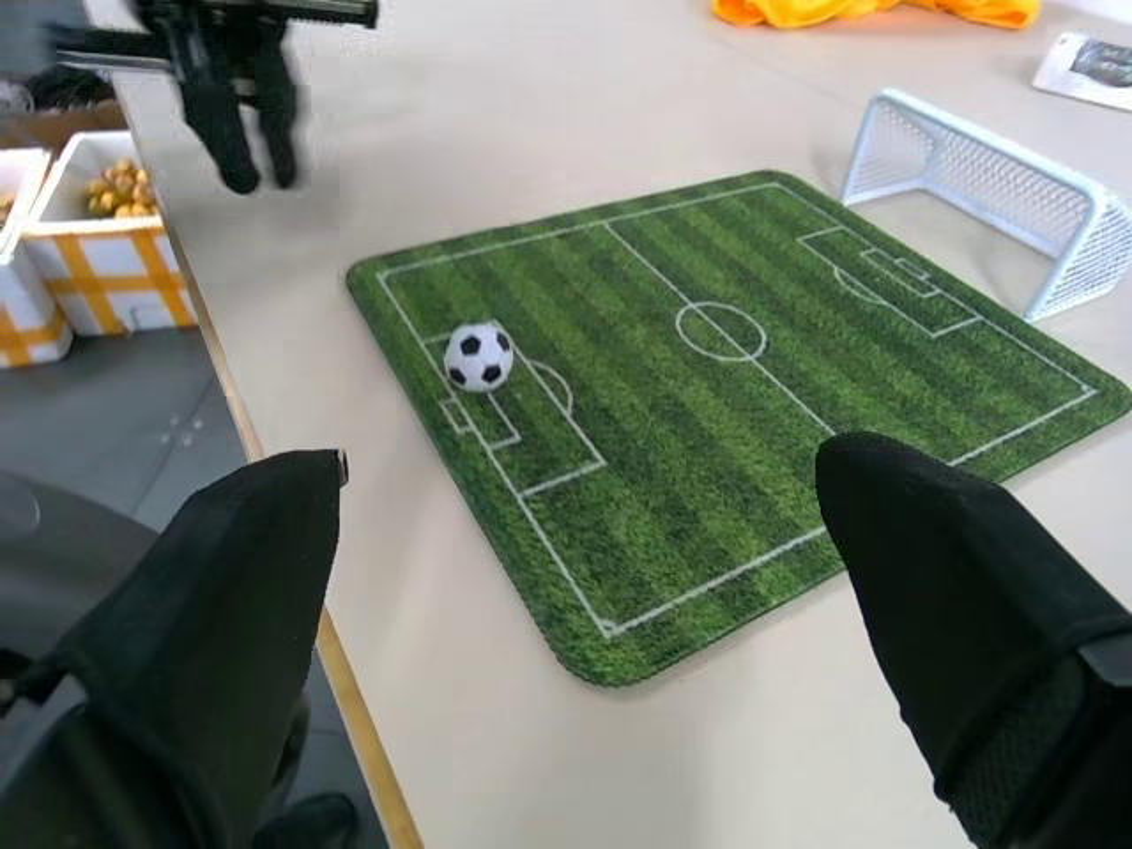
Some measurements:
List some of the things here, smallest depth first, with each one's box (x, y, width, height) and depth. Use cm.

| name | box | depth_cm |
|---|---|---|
| green soccer field mat | [348, 172, 782, 514] | 21.3 |
| small soccer ball | [444, 324, 69, 69] | 23.0 |
| white toy soccer goal | [842, 90, 290, 232] | 25.6 |
| white plastic packet | [1033, 32, 99, 79] | 47.9 |

